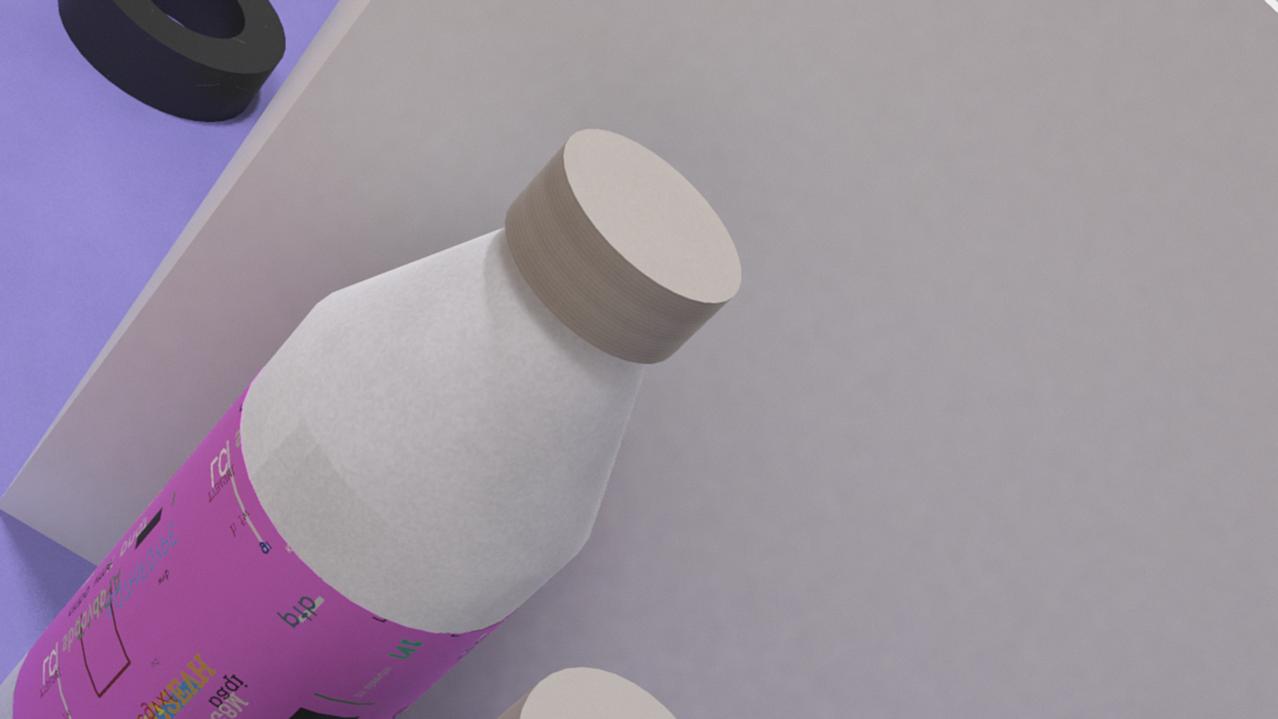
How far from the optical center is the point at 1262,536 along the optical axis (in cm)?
27.3

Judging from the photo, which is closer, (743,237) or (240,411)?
(240,411)

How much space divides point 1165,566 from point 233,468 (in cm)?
16.4

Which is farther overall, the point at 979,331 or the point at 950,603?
the point at 950,603

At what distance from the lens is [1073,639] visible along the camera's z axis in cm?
29.1

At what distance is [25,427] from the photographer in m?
0.317

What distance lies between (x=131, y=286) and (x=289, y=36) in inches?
5.51

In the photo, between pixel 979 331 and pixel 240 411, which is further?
pixel 979 331

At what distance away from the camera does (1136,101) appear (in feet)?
0.752

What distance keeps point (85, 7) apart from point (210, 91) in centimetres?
3.7

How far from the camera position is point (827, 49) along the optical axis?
22.9cm

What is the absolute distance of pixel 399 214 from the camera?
0.831 ft

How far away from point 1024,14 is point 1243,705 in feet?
0.491

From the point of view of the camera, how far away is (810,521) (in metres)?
0.281

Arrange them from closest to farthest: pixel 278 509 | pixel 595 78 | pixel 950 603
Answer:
pixel 278 509, pixel 595 78, pixel 950 603

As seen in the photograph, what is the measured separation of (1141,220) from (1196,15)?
3.4 centimetres

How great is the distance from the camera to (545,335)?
7.95 inches

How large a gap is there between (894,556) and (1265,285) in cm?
8.1

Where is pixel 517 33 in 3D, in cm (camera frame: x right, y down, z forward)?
(-1.8, -4.9, 23.3)

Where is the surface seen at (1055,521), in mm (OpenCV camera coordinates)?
(74, 29, 276)

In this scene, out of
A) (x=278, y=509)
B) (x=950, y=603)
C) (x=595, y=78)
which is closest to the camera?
(x=278, y=509)

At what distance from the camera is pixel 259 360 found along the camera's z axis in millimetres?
273

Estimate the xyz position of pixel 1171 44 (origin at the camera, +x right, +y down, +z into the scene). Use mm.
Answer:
(77, -45, 224)
